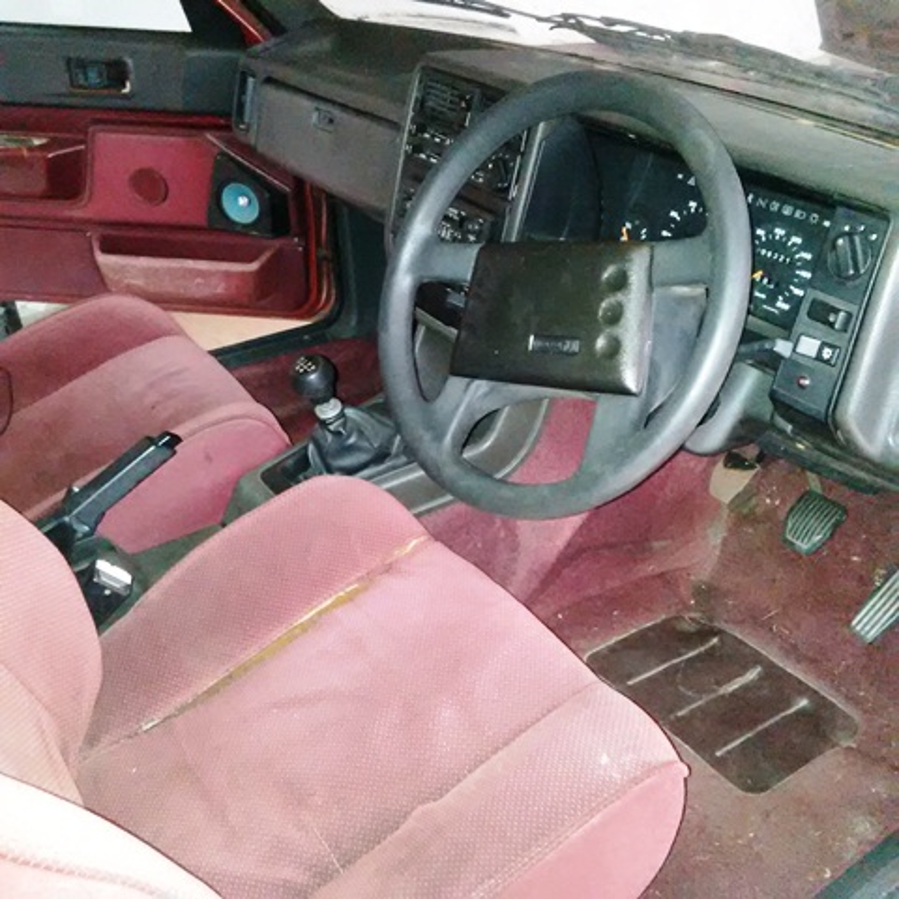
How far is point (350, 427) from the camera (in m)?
1.180
